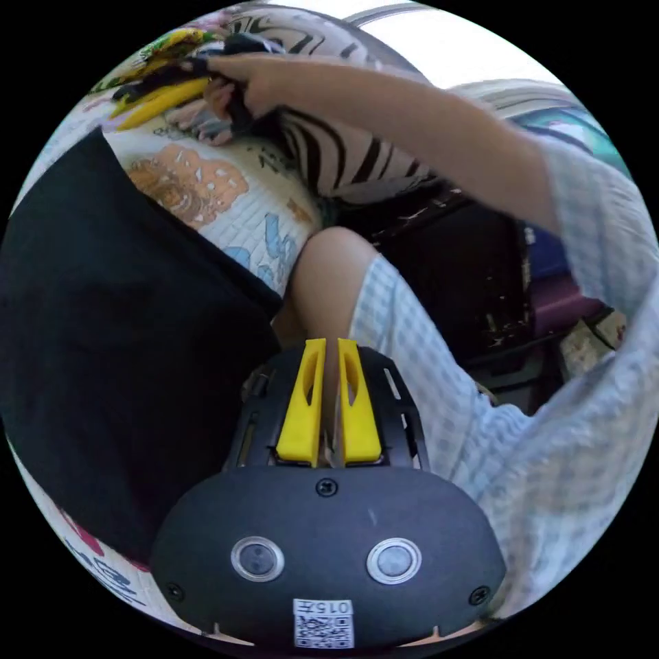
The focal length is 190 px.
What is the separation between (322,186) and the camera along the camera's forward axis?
31.4cm

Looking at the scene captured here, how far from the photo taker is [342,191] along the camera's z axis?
32.9 cm

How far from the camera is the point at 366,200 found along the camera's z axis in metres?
0.362

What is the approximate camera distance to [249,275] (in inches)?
7.41

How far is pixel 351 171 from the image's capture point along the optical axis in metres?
0.278

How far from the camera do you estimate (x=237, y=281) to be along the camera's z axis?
18.2 centimetres

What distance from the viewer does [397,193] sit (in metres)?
0.343

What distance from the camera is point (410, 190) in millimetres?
338

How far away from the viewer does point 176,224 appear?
0.454ft
